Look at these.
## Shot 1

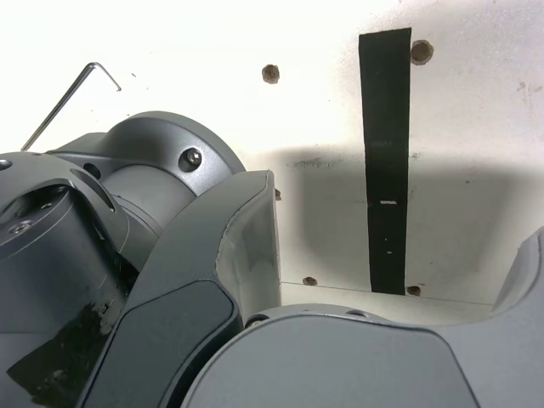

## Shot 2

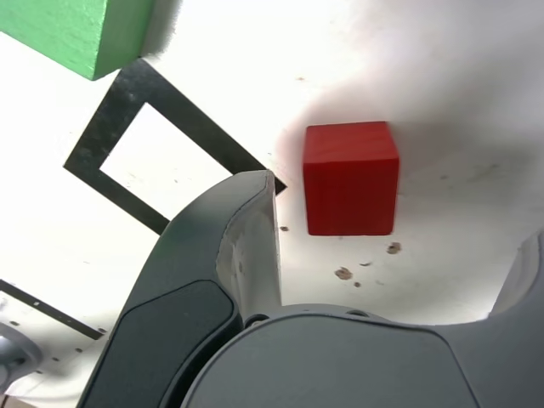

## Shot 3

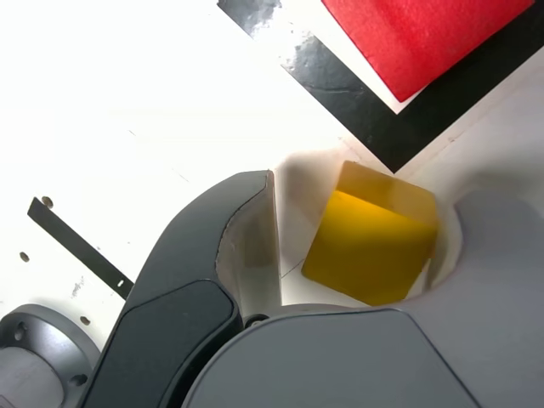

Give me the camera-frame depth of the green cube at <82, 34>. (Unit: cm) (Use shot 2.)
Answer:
~12.1 centimeters.
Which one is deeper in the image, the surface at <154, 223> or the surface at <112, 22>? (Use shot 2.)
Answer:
The surface at <154, 223>.
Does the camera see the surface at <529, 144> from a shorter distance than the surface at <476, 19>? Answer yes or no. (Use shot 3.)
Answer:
No.
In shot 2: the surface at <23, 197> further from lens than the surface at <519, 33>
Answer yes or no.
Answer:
Yes.
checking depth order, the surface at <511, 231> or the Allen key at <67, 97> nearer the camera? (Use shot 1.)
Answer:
The surface at <511, 231>.
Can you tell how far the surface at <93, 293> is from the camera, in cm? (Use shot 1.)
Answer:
~12.4 centimeters.
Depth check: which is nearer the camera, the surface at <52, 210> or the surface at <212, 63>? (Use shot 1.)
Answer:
The surface at <52, 210>.
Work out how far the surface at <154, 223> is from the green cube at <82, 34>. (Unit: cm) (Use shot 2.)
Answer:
~13.3 centimeters.
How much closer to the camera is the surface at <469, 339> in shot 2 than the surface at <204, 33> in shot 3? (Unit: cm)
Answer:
9.4 centimeters.
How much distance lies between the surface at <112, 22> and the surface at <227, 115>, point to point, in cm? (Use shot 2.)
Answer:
~6.7 centimeters.
